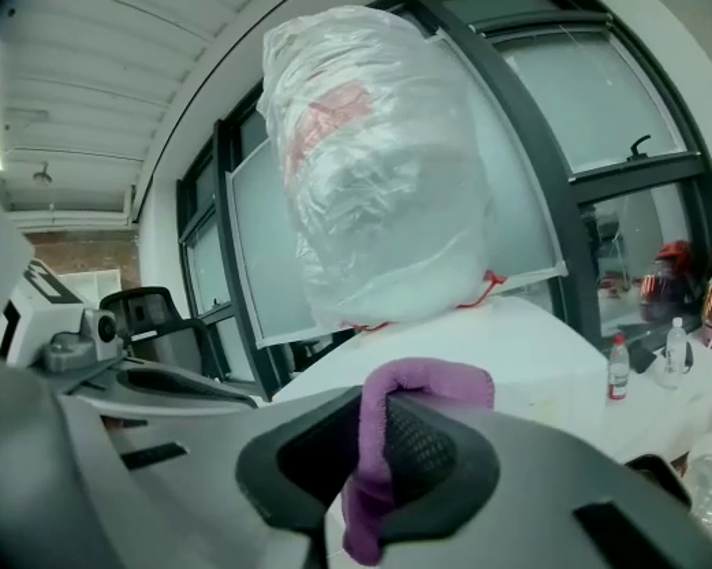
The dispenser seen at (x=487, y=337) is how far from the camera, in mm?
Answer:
157
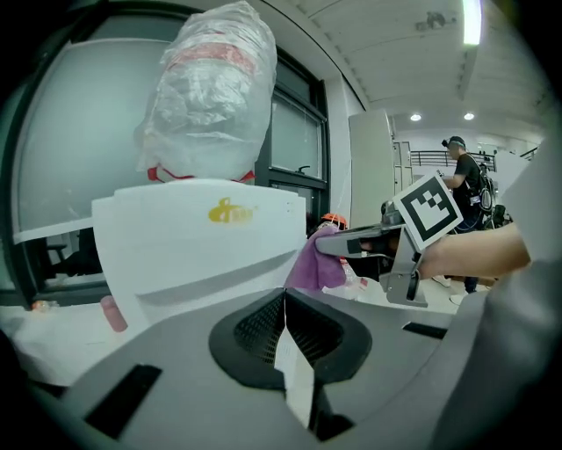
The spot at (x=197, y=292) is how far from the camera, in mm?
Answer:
156
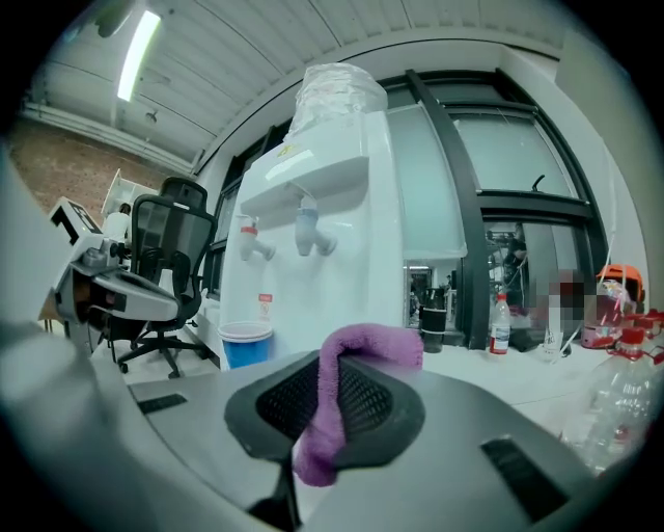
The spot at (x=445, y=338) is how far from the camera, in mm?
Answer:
556
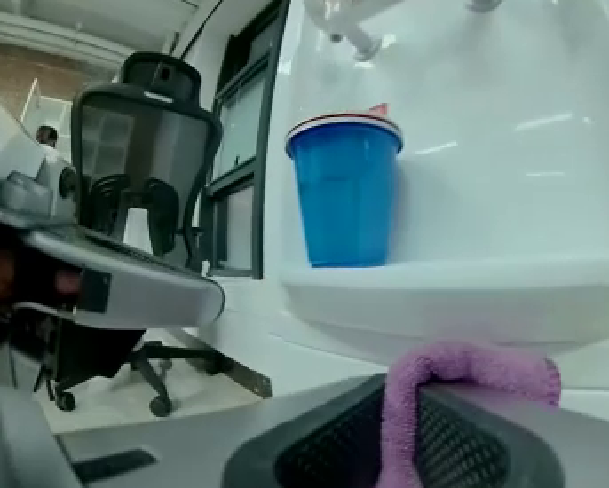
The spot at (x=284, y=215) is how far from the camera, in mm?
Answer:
225
